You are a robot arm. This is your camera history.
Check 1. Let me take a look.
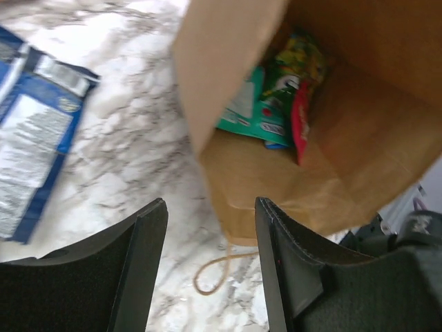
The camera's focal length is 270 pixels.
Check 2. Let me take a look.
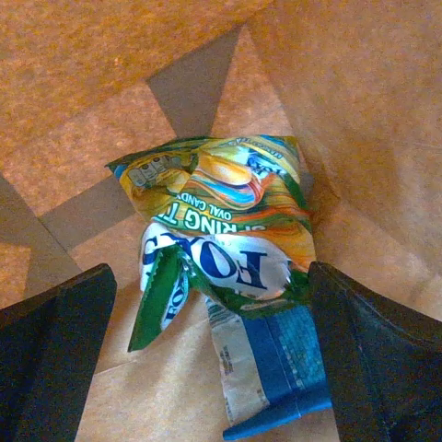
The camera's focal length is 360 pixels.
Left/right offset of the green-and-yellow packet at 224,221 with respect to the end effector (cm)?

right by 0.6

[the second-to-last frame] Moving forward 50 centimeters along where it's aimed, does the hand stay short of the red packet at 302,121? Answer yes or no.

no

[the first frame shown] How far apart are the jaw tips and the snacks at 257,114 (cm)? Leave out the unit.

27.5

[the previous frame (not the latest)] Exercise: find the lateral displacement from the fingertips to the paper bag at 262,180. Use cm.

right by 6.0

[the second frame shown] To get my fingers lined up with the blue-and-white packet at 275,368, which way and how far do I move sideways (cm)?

right by 3.1

